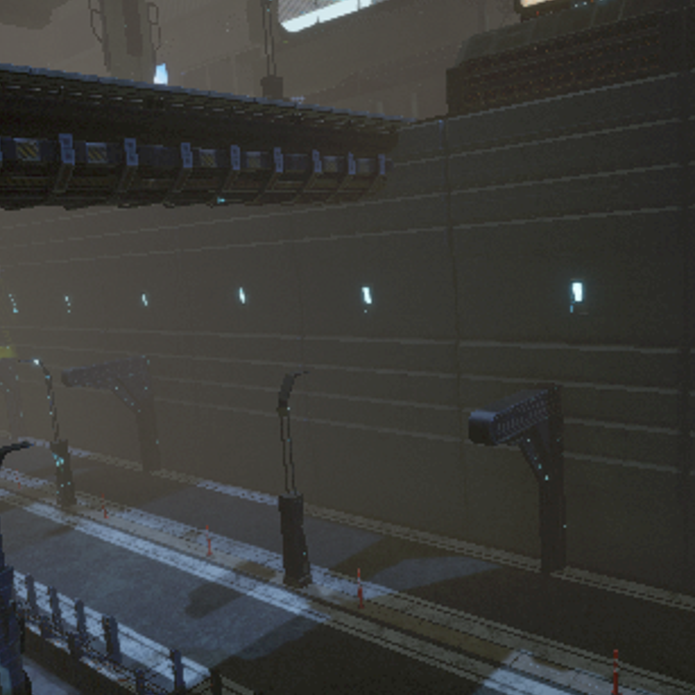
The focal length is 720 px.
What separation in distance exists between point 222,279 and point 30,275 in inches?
561

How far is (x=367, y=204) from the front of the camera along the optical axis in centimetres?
2148

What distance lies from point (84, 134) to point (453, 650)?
13.0 meters

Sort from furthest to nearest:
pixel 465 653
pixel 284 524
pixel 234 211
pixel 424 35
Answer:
pixel 424 35, pixel 234 211, pixel 284 524, pixel 465 653

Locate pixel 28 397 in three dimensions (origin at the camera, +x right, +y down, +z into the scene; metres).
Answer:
(-16.93, 2.66, 38.14)

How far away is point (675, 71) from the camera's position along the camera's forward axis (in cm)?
1605

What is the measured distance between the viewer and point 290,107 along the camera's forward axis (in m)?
17.0

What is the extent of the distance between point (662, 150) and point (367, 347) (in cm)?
986

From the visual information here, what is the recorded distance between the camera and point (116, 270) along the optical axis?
100 feet

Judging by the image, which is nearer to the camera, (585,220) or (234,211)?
(585,220)

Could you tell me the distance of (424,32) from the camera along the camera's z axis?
31533 mm

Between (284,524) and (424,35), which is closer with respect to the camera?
(284,524)

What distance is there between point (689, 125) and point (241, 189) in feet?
32.6

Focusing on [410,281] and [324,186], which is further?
[410,281]

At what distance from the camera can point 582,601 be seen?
56.8 feet

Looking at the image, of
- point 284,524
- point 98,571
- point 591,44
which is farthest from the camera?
point 98,571

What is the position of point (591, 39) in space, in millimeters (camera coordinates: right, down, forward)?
(5712, -7192, 17174)

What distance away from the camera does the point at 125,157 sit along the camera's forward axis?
1400cm

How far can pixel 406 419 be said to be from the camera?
2179 centimetres

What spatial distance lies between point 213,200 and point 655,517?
42.6ft

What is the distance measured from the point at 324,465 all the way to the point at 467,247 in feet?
30.6

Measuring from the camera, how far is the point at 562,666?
1482 centimetres

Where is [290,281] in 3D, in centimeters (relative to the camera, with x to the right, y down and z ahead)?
(-191, -218, 2431)
